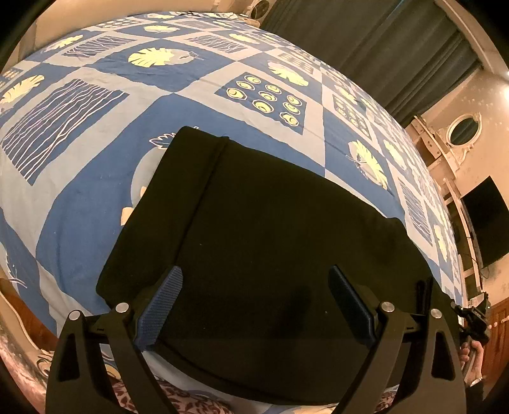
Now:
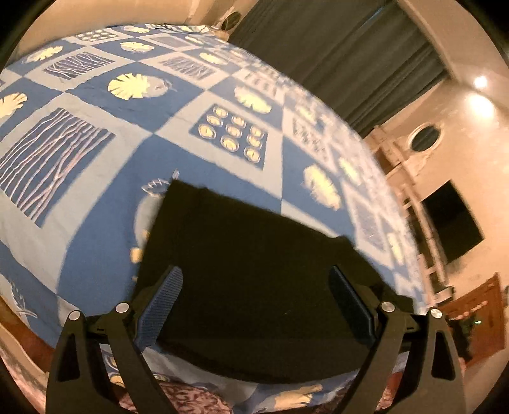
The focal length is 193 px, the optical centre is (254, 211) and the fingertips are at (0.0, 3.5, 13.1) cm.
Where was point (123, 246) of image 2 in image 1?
[115, 205]
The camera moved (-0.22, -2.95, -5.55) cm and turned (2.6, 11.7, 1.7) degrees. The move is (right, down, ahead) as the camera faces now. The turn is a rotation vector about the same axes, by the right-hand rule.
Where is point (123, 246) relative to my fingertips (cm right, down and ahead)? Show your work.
Match in image 1: (115, 205)
Lens distortion: significant, but it mostly cancels in the depth
With the camera's turn undone = (115, 205) rotated by (-2.6, -11.7, -1.7) degrees = (44, 219)
Shift in x = 44 - 123 = -79 px
Pixels from centre = 44 - 254 = -210 px
Depth = (focal length × move right - pixels from centre × move ahead) / shift = (193 × (-0.22) - (-210) × (-5.55)) / (-79) = (-42.46 - 1165.5) / (-79) = -1207.96 / (-79) = 15.3 cm
Right of the camera ≈ -12.6 cm
Down from the camera ≈ 3.4 cm
Offset = (right, down, depth) - fingertips = (-12.6, 3.4, 15.3) - (0.0, 3.5, 13.1) = (-12.6, -0.1, 2.2) cm
Between the fingers? no
